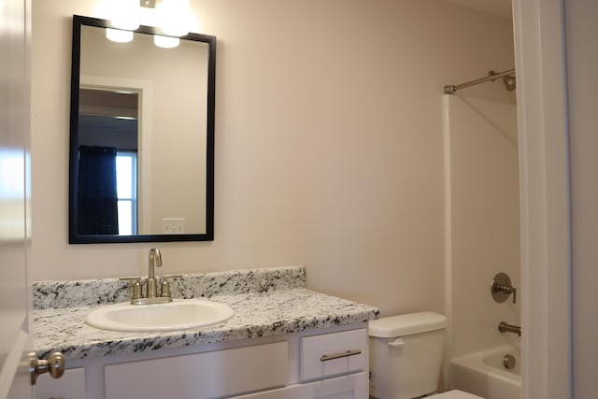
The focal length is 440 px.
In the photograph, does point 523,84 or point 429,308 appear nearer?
point 523,84

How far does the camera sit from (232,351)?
1.30m

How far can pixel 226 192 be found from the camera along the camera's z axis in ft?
6.14

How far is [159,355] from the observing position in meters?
1.21

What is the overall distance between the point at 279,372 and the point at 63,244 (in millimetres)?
905

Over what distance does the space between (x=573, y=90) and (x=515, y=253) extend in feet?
8.12

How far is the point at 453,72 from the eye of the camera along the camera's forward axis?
257cm

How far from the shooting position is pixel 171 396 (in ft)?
3.98

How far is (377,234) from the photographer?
2.26 metres

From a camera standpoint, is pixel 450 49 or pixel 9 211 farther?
pixel 450 49

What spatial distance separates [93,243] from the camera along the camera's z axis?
5.30 feet

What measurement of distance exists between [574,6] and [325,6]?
176 centimetres

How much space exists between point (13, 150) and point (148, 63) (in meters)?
1.20

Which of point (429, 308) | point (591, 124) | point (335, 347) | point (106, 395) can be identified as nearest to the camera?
point (591, 124)

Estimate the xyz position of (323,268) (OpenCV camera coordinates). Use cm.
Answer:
(12, 33, 209)

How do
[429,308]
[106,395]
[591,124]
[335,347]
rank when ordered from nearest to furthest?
[591,124] → [106,395] → [335,347] → [429,308]

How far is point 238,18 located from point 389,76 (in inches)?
33.9

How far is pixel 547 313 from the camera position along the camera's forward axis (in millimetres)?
547

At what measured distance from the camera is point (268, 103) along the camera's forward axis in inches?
77.3

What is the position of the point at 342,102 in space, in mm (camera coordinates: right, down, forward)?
(215, -480, 2164)

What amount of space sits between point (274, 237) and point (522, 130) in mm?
1461

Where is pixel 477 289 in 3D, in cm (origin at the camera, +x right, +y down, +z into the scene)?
(106, 53, 258)

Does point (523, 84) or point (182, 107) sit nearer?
point (523, 84)
